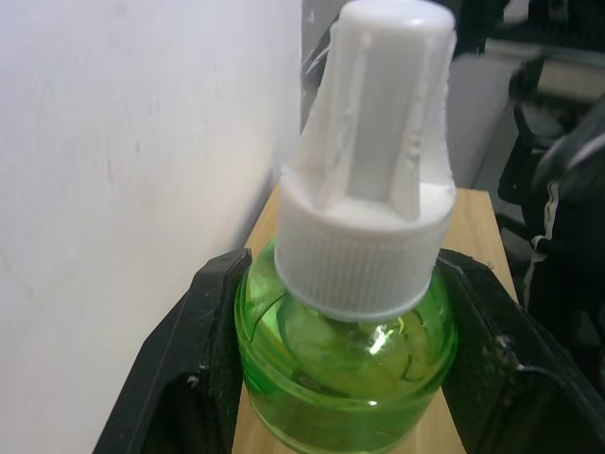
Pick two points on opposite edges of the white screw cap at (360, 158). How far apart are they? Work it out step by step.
True span ≈ 2.5 cm
Edges: (295, 153), (449, 165)
Span in the image = √((449 - 295)² + (165 - 153)²) = 154 px
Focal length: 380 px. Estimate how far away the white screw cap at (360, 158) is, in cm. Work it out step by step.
Distance = focal length × true span / span in the image = 380 × 2.5 / 154 = 6.2 cm
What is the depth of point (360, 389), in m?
0.062
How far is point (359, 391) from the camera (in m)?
0.062
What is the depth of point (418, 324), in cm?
6.6
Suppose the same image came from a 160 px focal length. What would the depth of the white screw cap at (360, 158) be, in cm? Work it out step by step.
Distance = focal length × true span / span in the image = 160 × 2.5 / 154 = 2.6 cm
